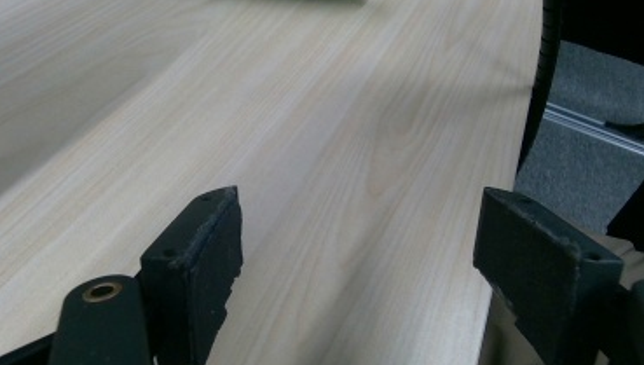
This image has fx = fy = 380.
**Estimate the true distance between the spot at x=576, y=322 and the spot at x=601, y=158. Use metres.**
approx. 1.311 metres

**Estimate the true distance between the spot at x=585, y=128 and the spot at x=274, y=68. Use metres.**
approx. 1.270 metres

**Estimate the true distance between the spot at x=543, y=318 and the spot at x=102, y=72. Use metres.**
approx. 0.261 metres

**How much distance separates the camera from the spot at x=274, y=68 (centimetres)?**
approx. 25.3 centimetres

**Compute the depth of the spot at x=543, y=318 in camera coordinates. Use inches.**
approx. 2.9 inches

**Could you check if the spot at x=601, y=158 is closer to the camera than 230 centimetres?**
yes

